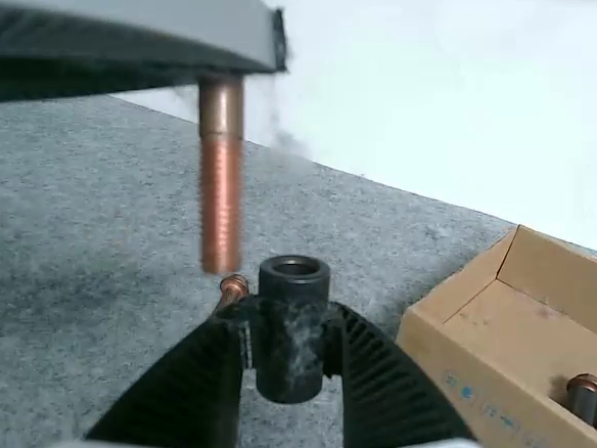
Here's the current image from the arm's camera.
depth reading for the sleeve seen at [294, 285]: 10.8 cm
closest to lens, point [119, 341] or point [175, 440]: Point [175, 440]
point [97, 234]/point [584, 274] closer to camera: Point [584, 274]
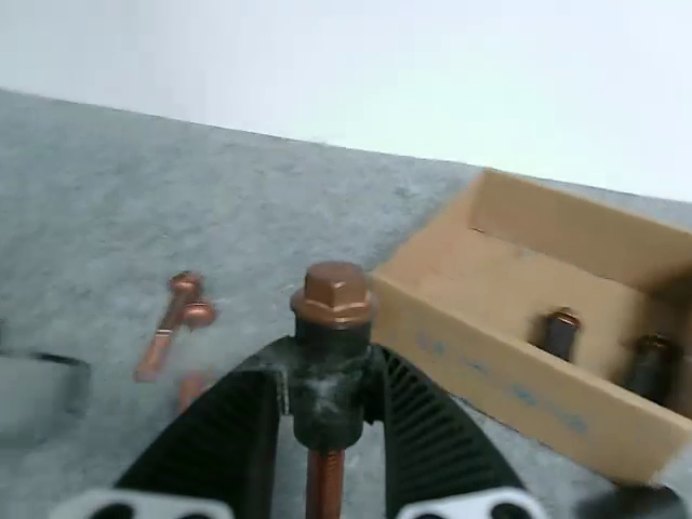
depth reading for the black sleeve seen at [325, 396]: 11.0 cm
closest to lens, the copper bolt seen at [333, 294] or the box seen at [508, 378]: The copper bolt
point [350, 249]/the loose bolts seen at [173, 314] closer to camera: The loose bolts seen at [173, 314]
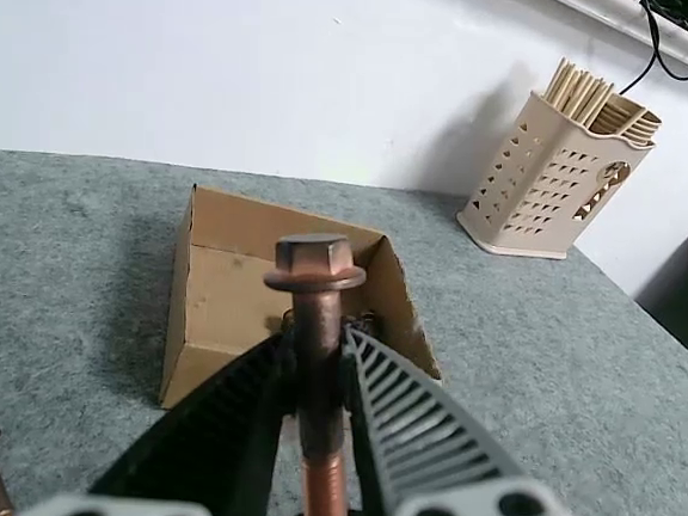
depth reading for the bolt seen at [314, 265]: 10.8 cm
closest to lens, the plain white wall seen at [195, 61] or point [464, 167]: The plain white wall seen at [195, 61]
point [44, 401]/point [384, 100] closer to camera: Point [44, 401]
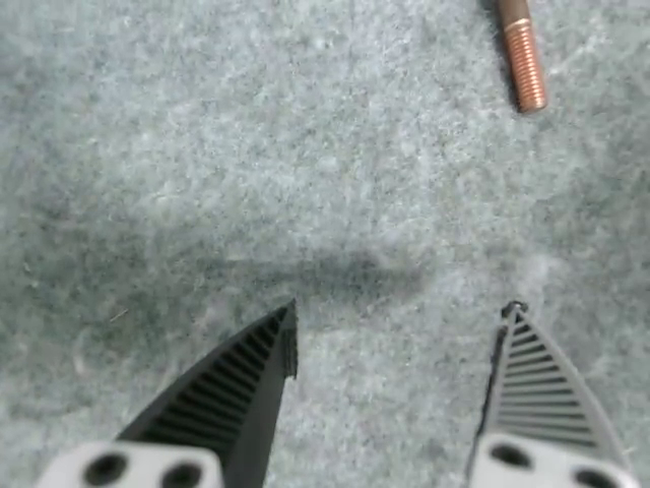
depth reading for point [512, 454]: 7.1 cm
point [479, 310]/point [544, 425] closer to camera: Point [544, 425]
